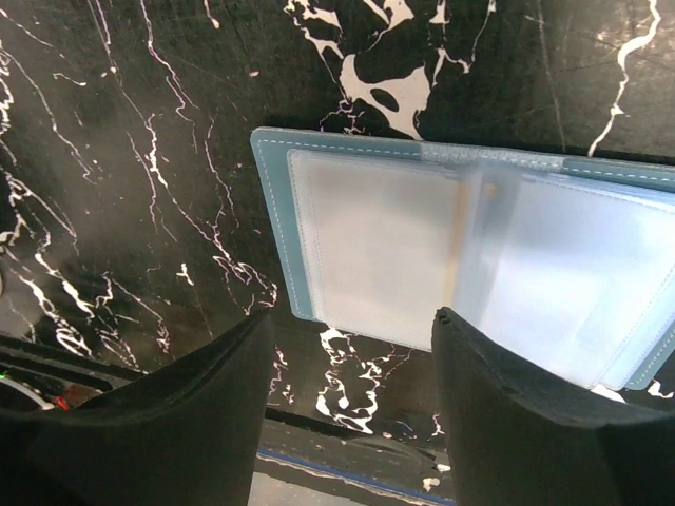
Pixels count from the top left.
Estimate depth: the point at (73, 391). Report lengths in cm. Looks like 41.3 cm.
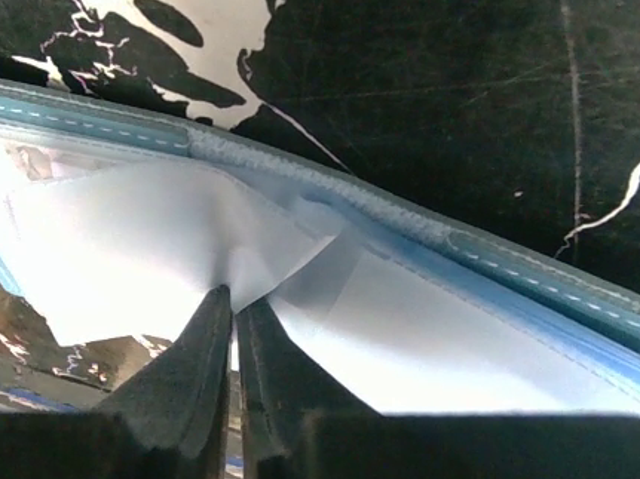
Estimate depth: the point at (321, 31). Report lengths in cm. Looks like 7.8 cm.
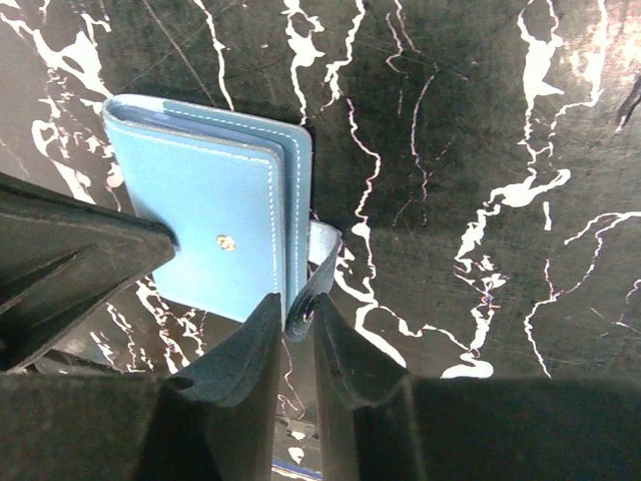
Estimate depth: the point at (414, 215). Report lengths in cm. Looks like 15.9 cm.
